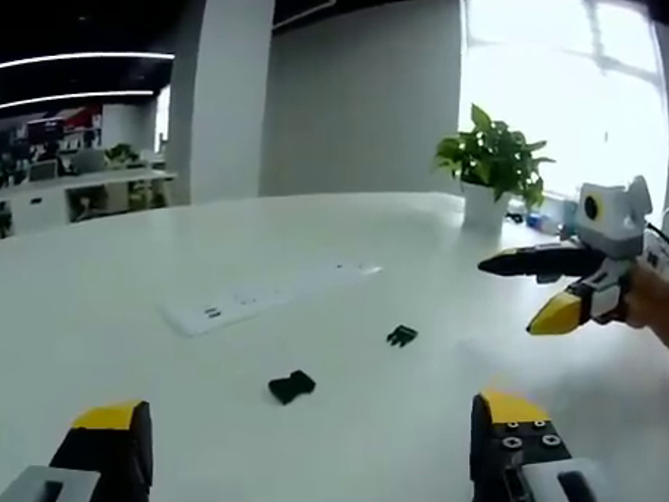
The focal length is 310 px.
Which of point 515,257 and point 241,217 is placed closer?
point 515,257

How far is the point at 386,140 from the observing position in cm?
252.3

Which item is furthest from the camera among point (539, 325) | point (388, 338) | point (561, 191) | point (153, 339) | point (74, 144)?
point (74, 144)

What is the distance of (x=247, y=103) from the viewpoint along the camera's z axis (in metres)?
2.37

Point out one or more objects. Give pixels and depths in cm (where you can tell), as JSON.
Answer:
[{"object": "bright window", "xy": [556, 81]}, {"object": "white pillar", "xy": [216, 88], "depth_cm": 212.9}, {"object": "potted green plant", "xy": [493, 165], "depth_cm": 74.8}, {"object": "large white table", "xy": [305, 476], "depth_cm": 13.7}, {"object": "long white power strip", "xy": [269, 294], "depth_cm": 34.5}]

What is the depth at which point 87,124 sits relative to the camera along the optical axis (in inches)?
164.17

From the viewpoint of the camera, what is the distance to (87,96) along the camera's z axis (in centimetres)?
396.3

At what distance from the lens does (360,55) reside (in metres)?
2.47

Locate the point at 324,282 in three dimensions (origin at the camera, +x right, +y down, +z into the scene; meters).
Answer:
(-0.012, 0.040, 0.393)

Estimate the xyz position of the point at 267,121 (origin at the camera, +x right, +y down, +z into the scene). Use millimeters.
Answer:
(-757, -1533, 3380)

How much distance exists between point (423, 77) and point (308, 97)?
124.9 cm

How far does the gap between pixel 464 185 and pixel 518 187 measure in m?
0.17

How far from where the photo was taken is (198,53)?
191.4 centimetres

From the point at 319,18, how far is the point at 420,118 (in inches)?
64.35

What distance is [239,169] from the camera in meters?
2.53

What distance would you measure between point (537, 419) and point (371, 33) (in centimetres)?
306.4

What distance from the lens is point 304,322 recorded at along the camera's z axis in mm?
296

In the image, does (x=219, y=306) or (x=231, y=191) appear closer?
(x=219, y=306)
